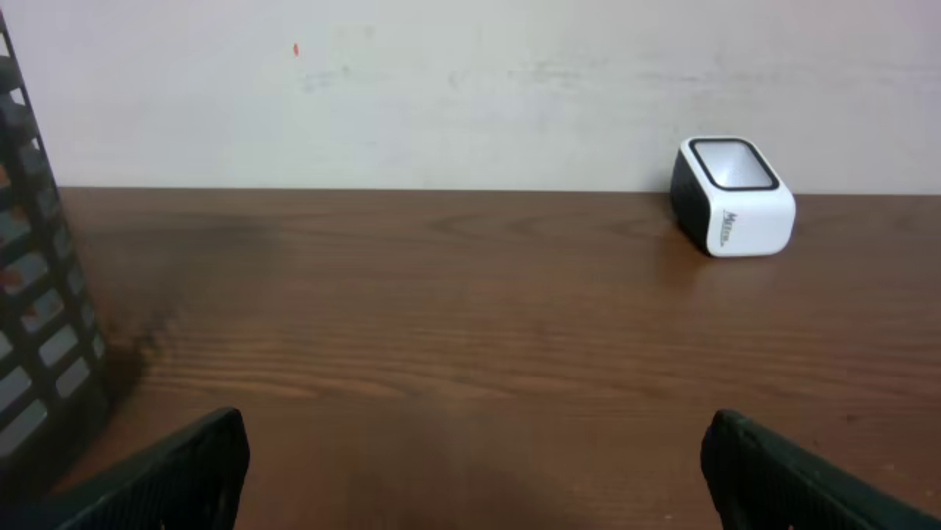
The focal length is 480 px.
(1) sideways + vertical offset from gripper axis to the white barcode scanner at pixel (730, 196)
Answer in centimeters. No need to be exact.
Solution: right by 24 cm, down by 7 cm
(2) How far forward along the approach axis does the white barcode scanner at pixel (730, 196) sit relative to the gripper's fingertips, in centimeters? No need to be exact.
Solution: 36 cm
